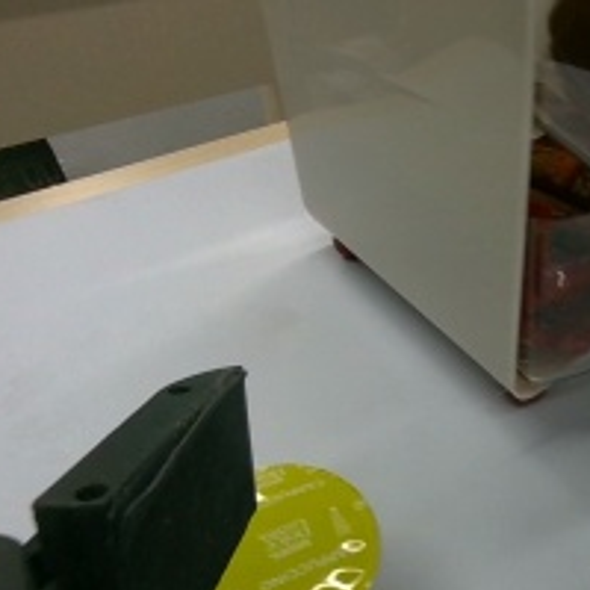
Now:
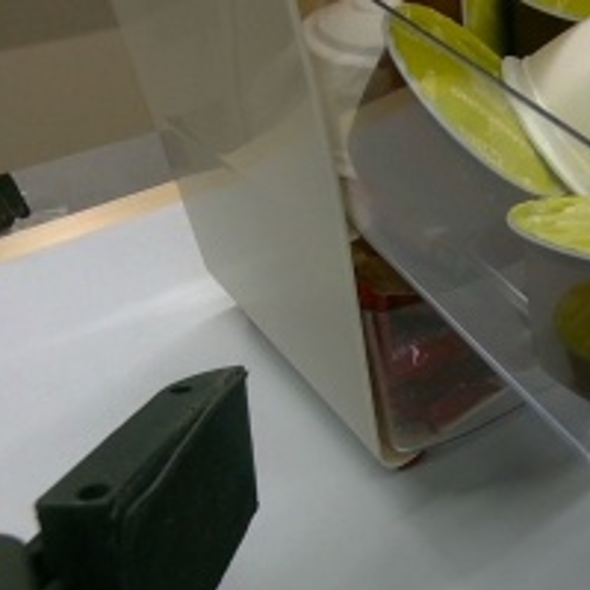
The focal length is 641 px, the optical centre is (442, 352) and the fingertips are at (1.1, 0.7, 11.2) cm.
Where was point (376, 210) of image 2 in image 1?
[570, 103]
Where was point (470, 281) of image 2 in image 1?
out of view
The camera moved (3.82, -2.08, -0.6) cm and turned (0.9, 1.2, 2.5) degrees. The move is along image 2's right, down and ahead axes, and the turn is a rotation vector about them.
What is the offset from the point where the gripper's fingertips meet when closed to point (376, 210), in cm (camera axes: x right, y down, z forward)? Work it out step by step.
Same point in image 1: (570, 103)
Lens distortion: small
Corrected for the turn = (570, 103) rotated by (-0.9, -1.2, -2.5) degrees = (545, 110)
Shift in x = 545 - 376 = 169 px
Pixels from centre = 545 - 442 = 103 px
Depth = (focal length * move right - pixels from centre * move ahead) / shift = (641 * 3.82 - 103 * (-0.6)) / 169 = (2448.62 - (-61.8)) / 169 = 2510.42 / 169 = 14.9 cm
Right of the camera = (x - centre x) * depth / focal length = (376 - 442) * 14.9 / 641 = -1.5 cm
Down from the camera = (y - centre y) * depth / focal length = (210 - 352) * 14.9 / 641 = -3.3 cm
Offset = (right, down, depth) - fingertips = (-1.5, -3.3, 14.9) - (1.1, 0.7, 11.2) = (-2.6, -4.0, 3.7) cm
Between the fingers? no
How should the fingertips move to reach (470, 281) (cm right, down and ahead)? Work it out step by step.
Same point in image 1: out of view, so can't triangulate
Estimated depth ~ 13.2 cm
Right of the camera = (x - centre x) * depth / focal length = (470 - 442) * 13.2 / 641 = 0.6 cm
Down from the camera = (y - centre y) * depth / focal length = (281 - 352) * 13.2 / 641 = -1.5 cm
Offset = (right, down, depth) - fingertips = (0.6, -1.5, 13.2) - (1.1, 0.7, 11.2) = (-0.5, -2.2, 2.0) cm
Between the fingers? no
